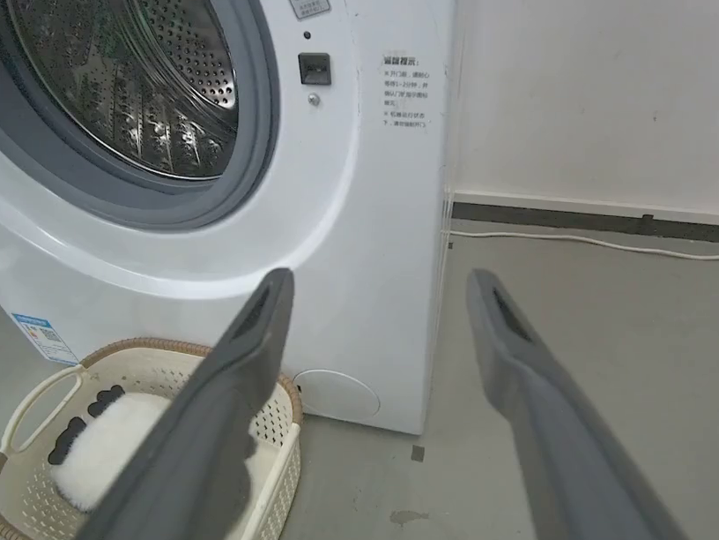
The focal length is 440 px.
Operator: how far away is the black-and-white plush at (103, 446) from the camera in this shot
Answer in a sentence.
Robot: The z-distance from the camera to the black-and-white plush at (103, 446) is 48.0 centimeters.
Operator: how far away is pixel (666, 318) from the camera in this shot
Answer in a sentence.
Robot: The z-distance from the camera to pixel (666, 318) is 71.3 centimeters.
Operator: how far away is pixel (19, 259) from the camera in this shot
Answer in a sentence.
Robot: The z-distance from the camera to pixel (19, 259) is 52.9 centimeters.
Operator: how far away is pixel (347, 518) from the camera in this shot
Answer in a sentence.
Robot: The z-distance from the camera to pixel (347, 518) is 53.1 centimeters.
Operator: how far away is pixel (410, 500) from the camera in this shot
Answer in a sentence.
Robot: The z-distance from the camera to pixel (410, 500) is 54.1 centimeters.
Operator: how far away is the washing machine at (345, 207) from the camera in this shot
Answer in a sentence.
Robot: The z-distance from the camera to the washing machine at (345, 207) is 35.4 centimeters.
